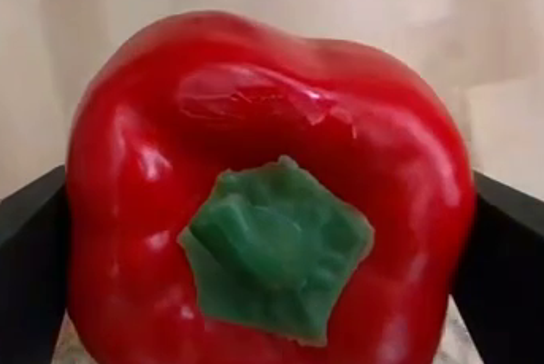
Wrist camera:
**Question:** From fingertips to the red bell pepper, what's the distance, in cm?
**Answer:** 2.8 centimetres

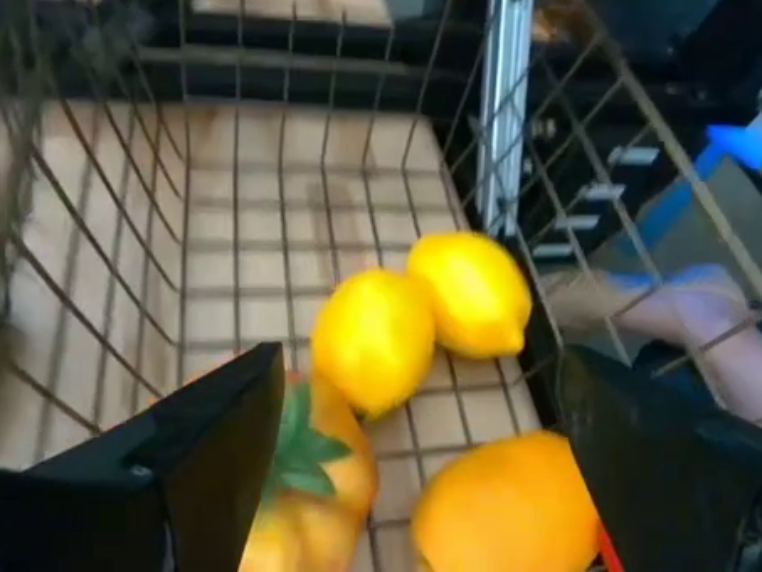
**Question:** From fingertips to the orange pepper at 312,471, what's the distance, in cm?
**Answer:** 7.4 centimetres

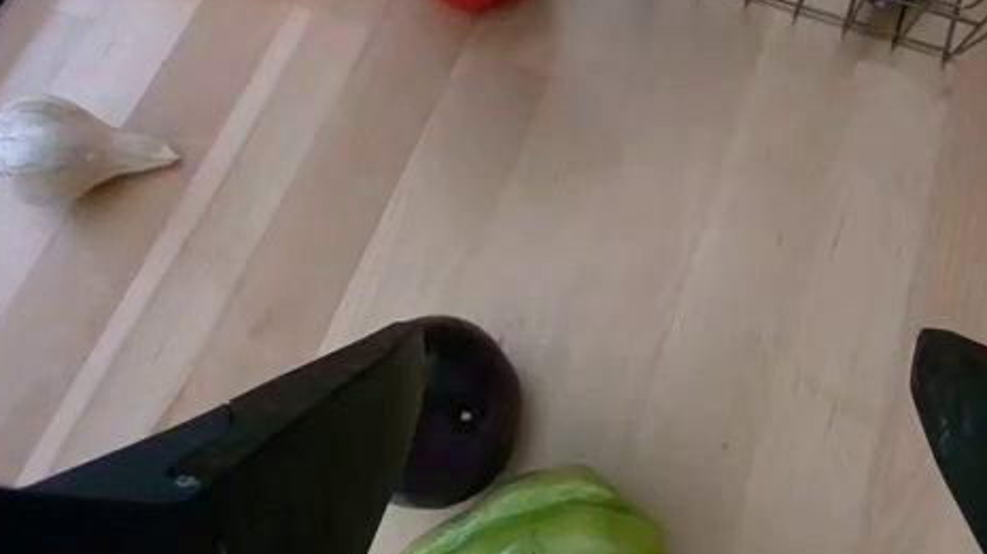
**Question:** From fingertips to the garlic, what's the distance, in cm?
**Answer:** 29.0 centimetres

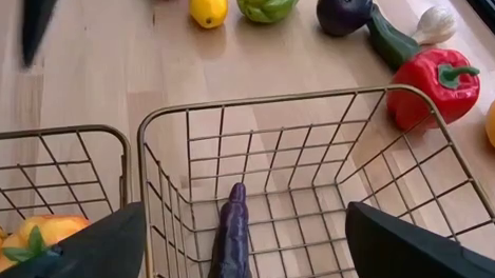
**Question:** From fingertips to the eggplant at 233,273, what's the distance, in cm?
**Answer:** 17.6 centimetres

